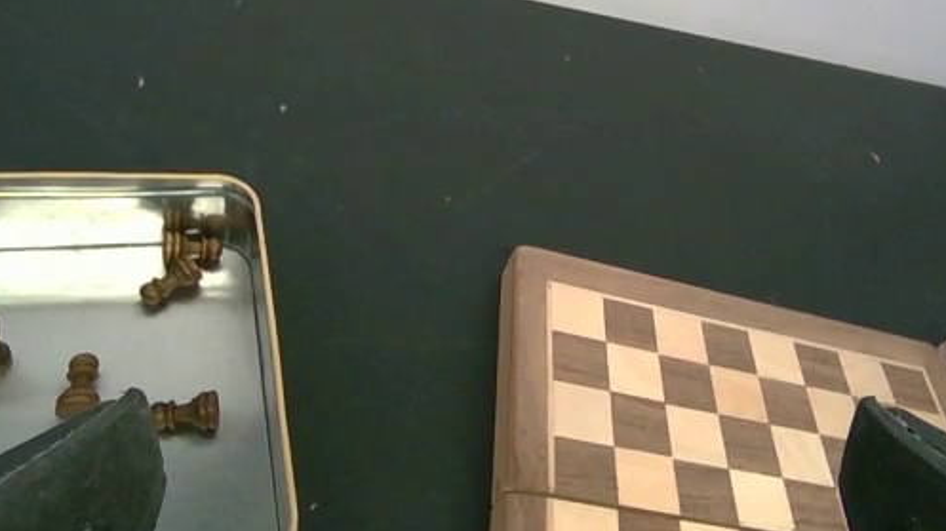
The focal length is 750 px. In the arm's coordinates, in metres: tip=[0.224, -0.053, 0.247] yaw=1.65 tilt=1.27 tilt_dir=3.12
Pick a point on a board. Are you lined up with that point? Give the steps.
Board: at (726, 469)
Where the gripper would land if lowered vertically: below the image
Gap right in the image ~ 0.183 m
Gap up in the image ~ 0.125 m
Image right, in the arm's axes = (cos(yaw), sin(yaw)) = (cos(1.65), sin(1.65)) = (-0.079, 0.997)
Image up, in the arm's axes = (-sin(yaw), cos(yaw)) = (-0.997, -0.079)
Move = gap right * image right + gap up * image up = 0.183 * (-0.079, 0.997) + 0.125 * (-0.997, -0.079) = (-0.139, 0.173) m
New position = tip + move = (0.224, -0.053) + (-0.139, 0.173) = (0.085, 0.120) m
Length of the move = sqrt((-0.139)**2 + 0.173**2) = 0.222 m
Lined up (within 0.02 m)? 0.222 >= 0.02, so no
